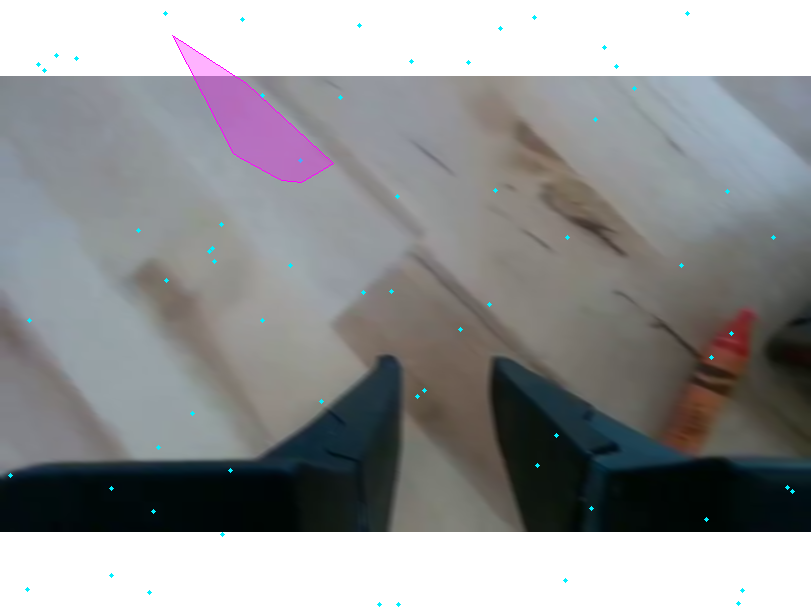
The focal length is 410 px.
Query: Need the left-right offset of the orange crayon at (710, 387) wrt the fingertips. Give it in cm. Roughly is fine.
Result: Right 7 cm.
